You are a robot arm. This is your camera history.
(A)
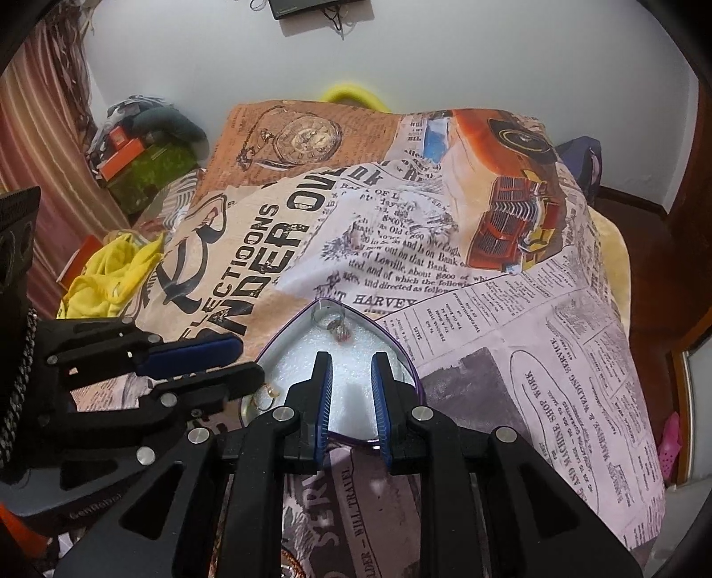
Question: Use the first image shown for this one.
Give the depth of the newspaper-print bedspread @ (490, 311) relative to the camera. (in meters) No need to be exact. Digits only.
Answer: 0.18

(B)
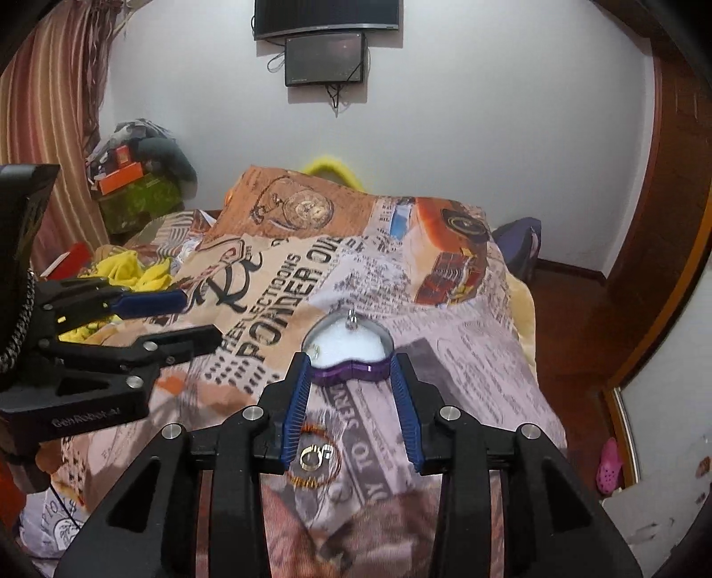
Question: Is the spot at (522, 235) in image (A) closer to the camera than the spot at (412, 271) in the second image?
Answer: Yes

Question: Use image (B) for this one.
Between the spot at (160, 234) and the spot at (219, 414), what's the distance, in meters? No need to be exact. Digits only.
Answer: 1.06

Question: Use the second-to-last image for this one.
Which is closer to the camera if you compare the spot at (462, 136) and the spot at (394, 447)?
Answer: spot at (394, 447)

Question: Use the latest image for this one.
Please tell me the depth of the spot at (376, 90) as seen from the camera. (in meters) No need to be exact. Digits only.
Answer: 1.08

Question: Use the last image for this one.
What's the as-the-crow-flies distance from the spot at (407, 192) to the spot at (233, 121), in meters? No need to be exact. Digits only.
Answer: 1.08

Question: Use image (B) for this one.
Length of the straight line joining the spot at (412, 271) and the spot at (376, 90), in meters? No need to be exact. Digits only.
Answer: 1.14

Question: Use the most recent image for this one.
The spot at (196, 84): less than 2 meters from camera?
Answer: Yes

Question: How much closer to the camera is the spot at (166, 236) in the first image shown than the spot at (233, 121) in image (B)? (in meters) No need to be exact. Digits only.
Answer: 0.67

